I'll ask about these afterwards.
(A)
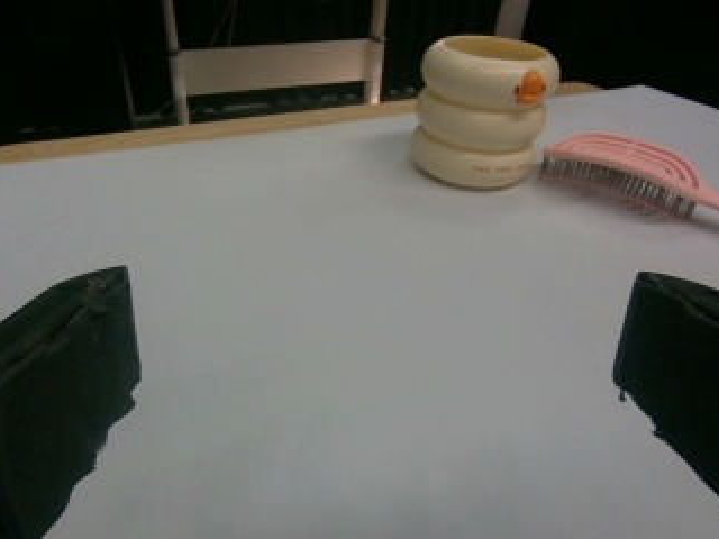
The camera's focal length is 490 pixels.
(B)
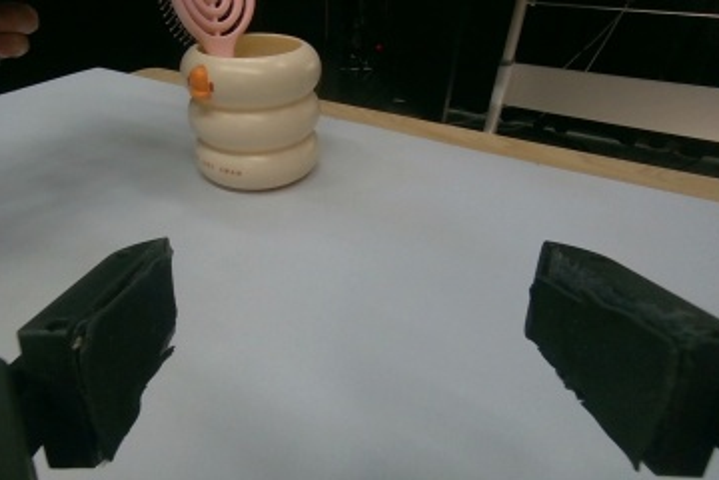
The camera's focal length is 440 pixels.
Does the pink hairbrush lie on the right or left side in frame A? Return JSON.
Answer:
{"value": "right"}
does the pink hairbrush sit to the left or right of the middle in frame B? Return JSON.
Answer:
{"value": "left"}
